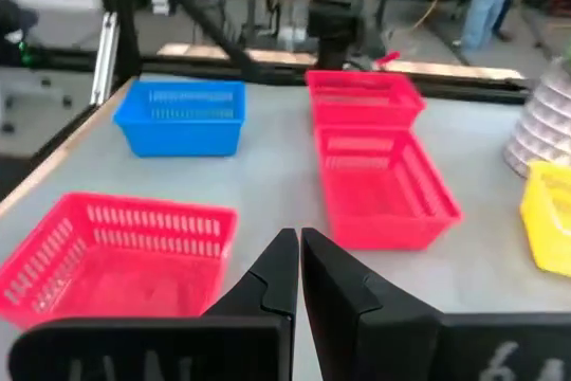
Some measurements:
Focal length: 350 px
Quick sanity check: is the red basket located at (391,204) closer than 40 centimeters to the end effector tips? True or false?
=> true
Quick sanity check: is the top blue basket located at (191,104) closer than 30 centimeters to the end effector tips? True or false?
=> false
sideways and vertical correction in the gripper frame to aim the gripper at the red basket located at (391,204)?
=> right: 11.8 centimeters and down: 9.3 centimeters
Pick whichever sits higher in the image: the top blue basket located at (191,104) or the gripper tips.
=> the top blue basket located at (191,104)
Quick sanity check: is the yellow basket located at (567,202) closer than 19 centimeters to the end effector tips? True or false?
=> false
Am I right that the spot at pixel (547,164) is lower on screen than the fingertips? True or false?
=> false
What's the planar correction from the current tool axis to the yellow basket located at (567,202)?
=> right: 30.5 centimeters and down: 8.8 centimeters
